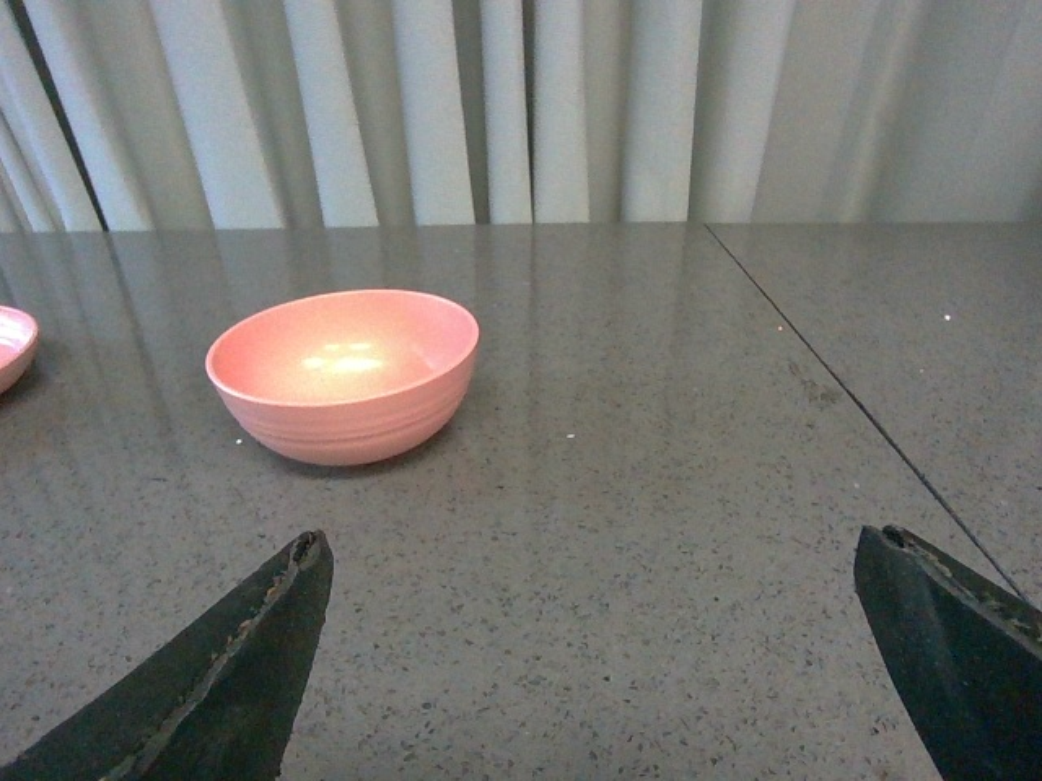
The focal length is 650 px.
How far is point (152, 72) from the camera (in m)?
0.645
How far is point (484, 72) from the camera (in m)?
0.645
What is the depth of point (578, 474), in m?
0.321
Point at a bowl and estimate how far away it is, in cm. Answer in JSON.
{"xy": [345, 378], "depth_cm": 38.8}
